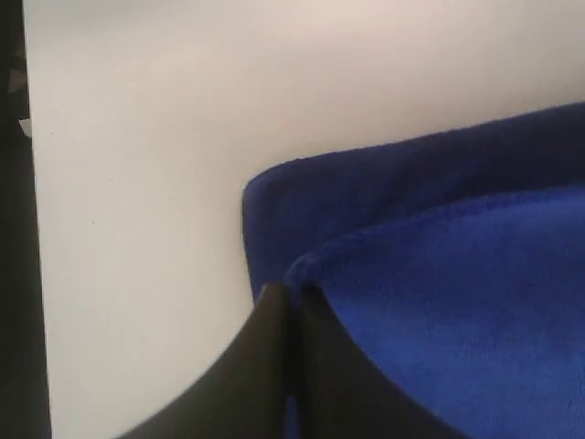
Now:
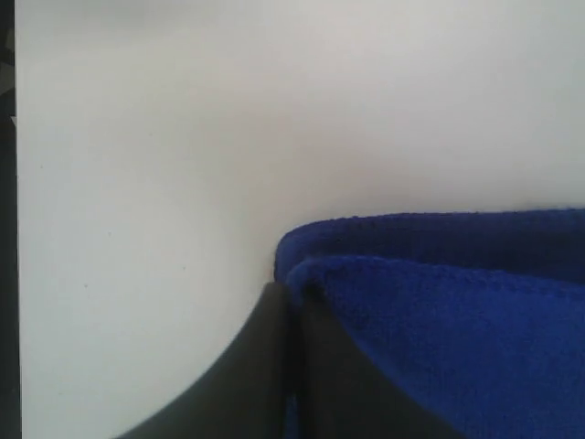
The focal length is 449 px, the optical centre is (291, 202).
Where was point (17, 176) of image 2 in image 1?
[37, 144]
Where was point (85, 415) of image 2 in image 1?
[100, 331]
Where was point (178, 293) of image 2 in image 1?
[170, 221]
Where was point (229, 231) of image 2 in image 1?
[208, 167]
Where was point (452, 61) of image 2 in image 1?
[365, 19]
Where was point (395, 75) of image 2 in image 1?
[325, 33]
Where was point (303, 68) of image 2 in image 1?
[257, 34]
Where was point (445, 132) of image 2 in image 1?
[364, 72]
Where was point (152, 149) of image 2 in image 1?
[144, 110]
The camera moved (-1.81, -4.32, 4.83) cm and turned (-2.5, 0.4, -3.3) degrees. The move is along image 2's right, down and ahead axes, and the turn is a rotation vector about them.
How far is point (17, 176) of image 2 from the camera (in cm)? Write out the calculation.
Same point in image 1: (37, 144)
Lens distortion: small
Corrected for the turn = (37, 144) rotated by (2.5, -0.4, 3.3) degrees = (35, 109)
Disparity in y = 109 - 176 = -67 px
Pixels from centre = 109 - 202 = -93 px
Depth = (focal length × move down - pixels from centre × move ahead) / disparity = (449 × (-4.32) - (-93) × 4.83) / (-67) = (-1939.68 - (-449.19)) / (-67) = -1490.49 / (-67) = 22.2 cm
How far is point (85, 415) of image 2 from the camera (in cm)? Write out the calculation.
Same point in image 1: (100, 331)
Lens distortion: small
Corrected for the turn = (100, 331) rotated by (2.5, -0.4, 3.3) degrees = (92, 299)
Disparity in y = 299 - 415 = -116 px
Pixels from centre = 299 - 202 = 97 px
Depth = (focal length × move down - pixels from centre × move ahead) / disparity = (449 × (-4.32) - 97 × 4.83) / (-116) = (-1939.68 - 468.51) / (-116) = -2408.19 / (-116) = 20.8 cm
